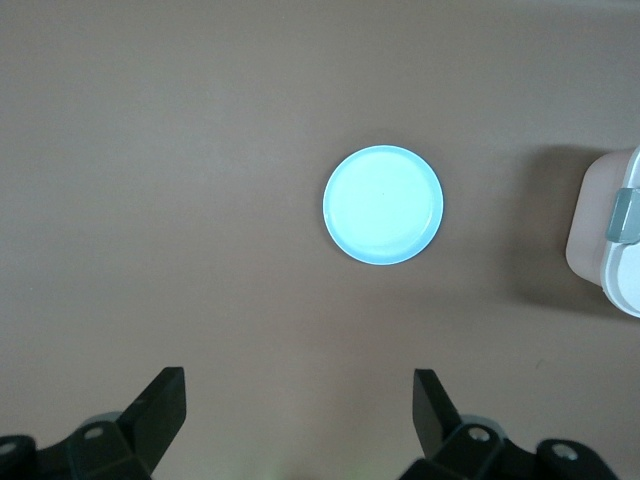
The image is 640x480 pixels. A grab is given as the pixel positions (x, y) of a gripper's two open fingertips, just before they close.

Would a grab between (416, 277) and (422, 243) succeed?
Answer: No

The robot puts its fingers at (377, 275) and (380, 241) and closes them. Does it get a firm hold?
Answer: Yes

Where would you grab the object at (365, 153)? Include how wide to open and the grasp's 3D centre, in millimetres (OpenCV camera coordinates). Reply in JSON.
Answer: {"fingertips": [[351, 149], [363, 169]], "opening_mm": 35, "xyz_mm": [54, -133, 610]}

